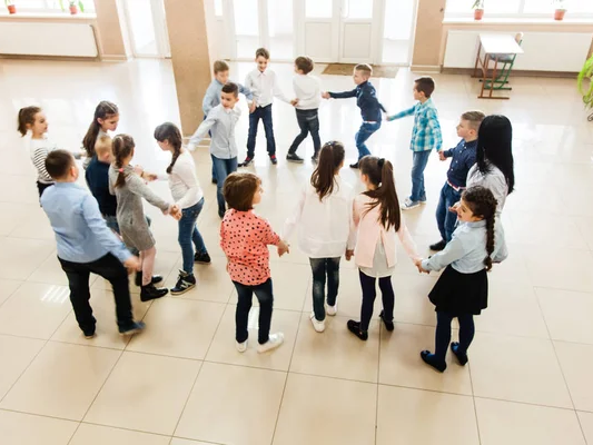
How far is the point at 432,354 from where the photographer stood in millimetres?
3112

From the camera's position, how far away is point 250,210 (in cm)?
271

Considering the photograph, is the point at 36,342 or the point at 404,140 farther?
the point at 404,140

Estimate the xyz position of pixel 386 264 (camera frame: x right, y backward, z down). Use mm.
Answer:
(539, -2910, 250)

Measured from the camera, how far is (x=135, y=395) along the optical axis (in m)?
2.94

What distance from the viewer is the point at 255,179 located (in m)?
2.62

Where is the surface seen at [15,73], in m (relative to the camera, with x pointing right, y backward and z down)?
(-5.30, -8.97, -2.80)

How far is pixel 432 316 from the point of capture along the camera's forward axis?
138 inches

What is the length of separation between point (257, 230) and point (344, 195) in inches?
22.3

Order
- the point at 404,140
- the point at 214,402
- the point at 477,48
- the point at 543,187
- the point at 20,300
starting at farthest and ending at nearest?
the point at 477,48 → the point at 404,140 → the point at 543,187 → the point at 20,300 → the point at 214,402

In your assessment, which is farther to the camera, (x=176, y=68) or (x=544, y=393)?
(x=176, y=68)

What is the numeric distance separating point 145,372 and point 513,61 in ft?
24.0

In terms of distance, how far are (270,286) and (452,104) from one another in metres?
5.47

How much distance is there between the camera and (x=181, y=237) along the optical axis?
11.6 feet

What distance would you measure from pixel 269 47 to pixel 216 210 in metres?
5.95

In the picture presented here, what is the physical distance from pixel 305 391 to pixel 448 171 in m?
1.88

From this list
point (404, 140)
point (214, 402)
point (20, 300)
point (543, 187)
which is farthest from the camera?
point (404, 140)

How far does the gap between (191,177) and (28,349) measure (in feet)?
5.31

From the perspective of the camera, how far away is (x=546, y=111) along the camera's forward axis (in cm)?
701

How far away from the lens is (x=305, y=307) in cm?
358

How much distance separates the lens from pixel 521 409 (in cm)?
284

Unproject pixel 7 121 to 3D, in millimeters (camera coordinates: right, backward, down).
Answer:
(-4184, -6883, -1456)
